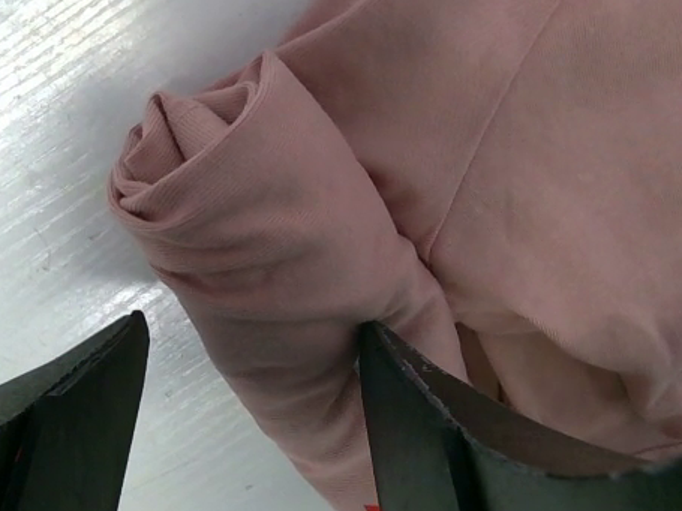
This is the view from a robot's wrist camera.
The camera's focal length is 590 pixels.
The left-right offset of the cloth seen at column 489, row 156 with respect to the end effector is 2.4 inches to the right.
Along the tool axis, the cloth sits beyond the tool tip by 1.5 inches.
